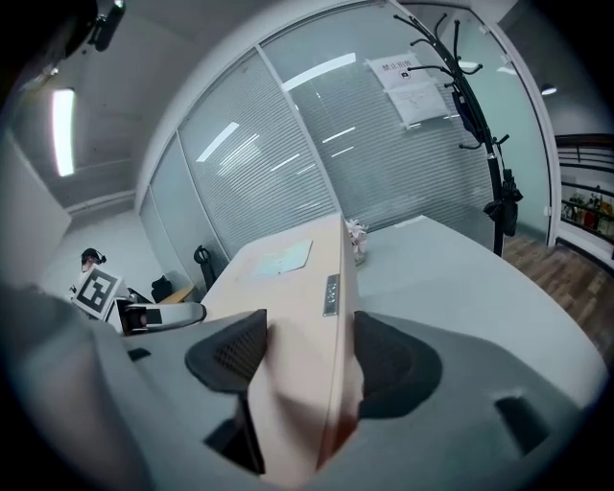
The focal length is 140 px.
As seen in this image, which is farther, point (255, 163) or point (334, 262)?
point (255, 163)

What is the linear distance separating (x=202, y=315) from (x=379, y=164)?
2.989ft

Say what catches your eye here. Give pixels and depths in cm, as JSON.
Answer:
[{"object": "flowers", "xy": [356, 236], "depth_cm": 44.6}]

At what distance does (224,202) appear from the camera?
3.487 feet

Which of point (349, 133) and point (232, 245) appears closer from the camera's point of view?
point (349, 133)

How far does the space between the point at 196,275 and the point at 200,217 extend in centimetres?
90.4

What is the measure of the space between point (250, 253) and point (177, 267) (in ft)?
8.10

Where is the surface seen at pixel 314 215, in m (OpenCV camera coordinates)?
(0.037, -0.165, 0.897)

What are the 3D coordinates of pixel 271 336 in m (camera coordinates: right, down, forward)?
(-0.028, 0.073, 0.098)

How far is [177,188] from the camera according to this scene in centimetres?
118.8

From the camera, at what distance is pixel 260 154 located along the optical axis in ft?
2.78

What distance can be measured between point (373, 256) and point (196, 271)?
6.594 feet

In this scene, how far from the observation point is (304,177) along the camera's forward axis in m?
0.83

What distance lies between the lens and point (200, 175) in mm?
1043

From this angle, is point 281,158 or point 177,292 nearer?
point 281,158

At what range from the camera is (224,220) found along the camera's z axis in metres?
1.12

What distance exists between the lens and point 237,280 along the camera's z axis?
0.507 feet

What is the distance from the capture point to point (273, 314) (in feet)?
0.36
